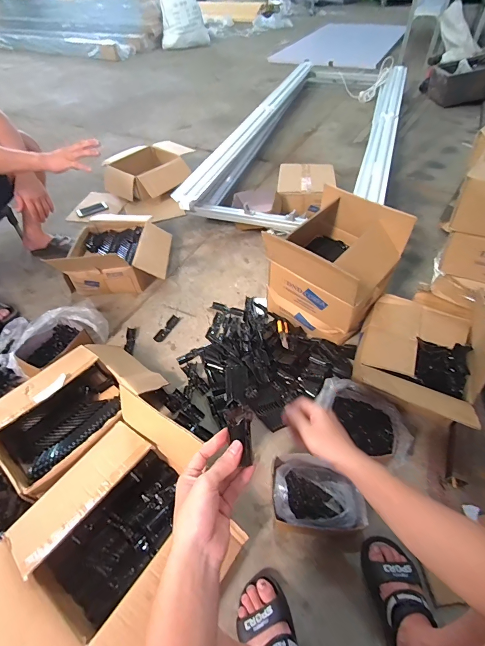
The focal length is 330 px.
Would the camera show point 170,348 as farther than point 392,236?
Yes

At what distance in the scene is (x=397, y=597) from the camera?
2.048ft

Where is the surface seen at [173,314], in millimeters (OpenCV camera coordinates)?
(-261, -33, 1248)

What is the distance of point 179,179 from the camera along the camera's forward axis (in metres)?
1.762

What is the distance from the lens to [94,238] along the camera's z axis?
141.7cm

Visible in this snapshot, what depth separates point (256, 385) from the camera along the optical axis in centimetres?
97.9

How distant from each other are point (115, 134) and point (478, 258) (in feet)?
7.964

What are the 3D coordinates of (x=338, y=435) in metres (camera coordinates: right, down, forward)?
(0.151, 0.177, 0.519)

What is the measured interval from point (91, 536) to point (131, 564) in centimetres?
11.1

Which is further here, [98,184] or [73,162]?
[98,184]

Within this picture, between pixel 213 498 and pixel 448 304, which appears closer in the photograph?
pixel 213 498

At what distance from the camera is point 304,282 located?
3.196 feet

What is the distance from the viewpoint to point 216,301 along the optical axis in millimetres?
1285

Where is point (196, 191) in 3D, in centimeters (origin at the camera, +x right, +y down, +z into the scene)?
(-20.4, -57.8, 145.1)

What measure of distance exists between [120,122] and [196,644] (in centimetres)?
276.8

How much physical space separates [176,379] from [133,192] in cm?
116.0

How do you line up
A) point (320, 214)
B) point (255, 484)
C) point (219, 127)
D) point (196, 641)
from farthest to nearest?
point (219, 127), point (320, 214), point (255, 484), point (196, 641)

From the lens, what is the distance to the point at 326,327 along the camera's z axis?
3.412 feet

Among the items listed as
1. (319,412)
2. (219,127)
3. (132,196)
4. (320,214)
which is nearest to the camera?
(319,412)

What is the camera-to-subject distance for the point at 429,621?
0.611 m

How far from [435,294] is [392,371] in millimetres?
328

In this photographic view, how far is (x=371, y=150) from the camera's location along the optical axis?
1607 mm

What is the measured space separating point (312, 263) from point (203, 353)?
18.17 inches
